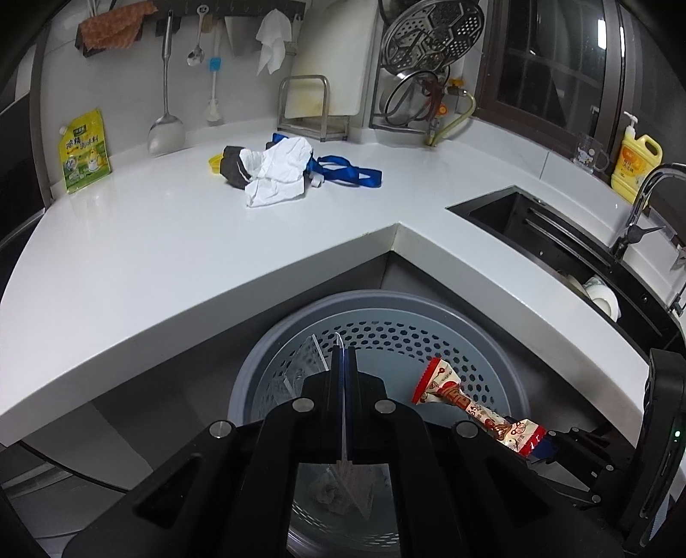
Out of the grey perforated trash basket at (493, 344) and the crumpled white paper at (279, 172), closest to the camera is the grey perforated trash basket.
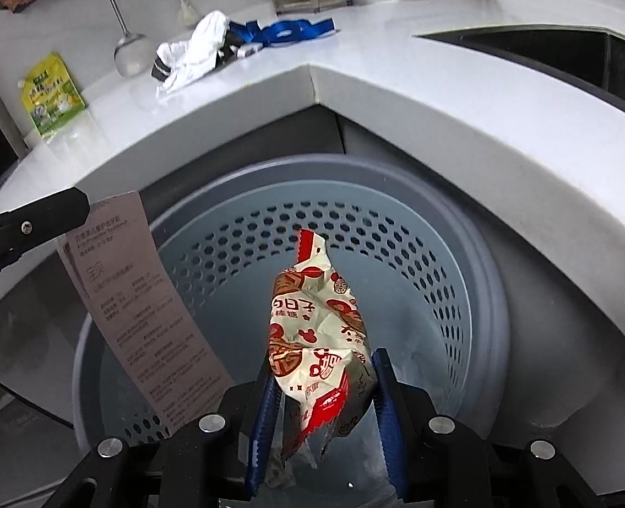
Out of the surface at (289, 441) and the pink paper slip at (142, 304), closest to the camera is the surface at (289, 441).
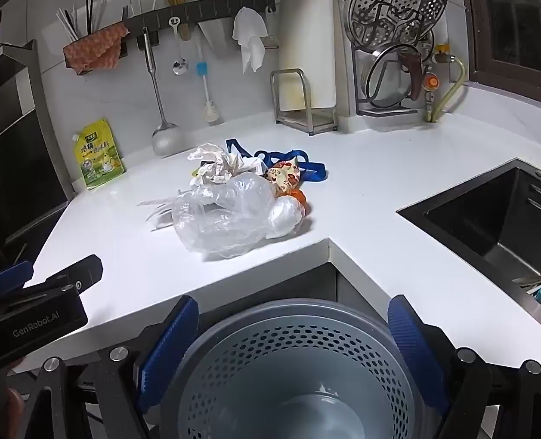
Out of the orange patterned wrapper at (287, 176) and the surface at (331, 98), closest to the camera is the orange patterned wrapper at (287, 176).
